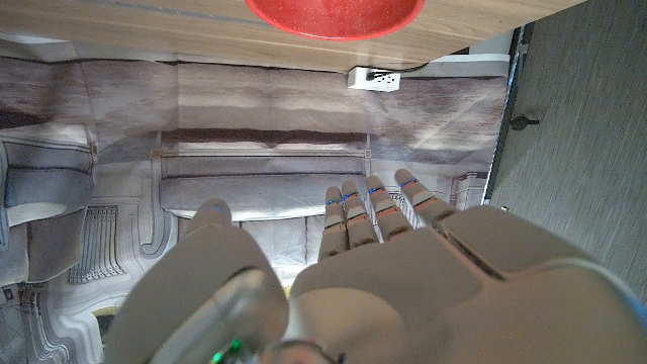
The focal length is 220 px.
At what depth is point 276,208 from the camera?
663 mm

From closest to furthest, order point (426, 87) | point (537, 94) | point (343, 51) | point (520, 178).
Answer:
point (343, 51) < point (426, 87) < point (537, 94) < point (520, 178)

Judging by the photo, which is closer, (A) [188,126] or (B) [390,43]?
(B) [390,43]

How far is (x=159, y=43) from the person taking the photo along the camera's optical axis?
519 mm

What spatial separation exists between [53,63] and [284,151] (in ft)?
1.977

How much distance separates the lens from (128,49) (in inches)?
21.70

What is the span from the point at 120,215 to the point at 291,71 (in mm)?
586

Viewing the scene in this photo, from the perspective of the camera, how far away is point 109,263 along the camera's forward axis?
0.592 m

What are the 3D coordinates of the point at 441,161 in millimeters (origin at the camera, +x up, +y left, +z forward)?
(86, -409, 759)

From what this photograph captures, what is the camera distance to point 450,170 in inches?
29.94

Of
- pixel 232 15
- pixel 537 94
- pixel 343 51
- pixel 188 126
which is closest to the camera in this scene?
pixel 232 15

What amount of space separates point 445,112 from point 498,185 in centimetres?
148.8

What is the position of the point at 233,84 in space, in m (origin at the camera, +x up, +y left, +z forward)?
(0.266, 0.241, 0.622)

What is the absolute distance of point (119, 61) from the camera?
1.908 feet

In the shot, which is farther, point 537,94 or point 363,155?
point 537,94

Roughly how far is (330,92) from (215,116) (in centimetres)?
33.5

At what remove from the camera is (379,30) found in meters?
0.253

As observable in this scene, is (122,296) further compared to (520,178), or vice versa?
(520,178)

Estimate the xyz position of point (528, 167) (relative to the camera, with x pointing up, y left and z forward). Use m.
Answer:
(0.136, -1.421, 1.535)

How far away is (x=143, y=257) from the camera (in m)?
0.603

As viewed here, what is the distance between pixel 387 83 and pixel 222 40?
450 millimetres

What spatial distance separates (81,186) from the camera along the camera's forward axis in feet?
2.031

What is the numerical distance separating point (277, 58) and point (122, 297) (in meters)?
0.774
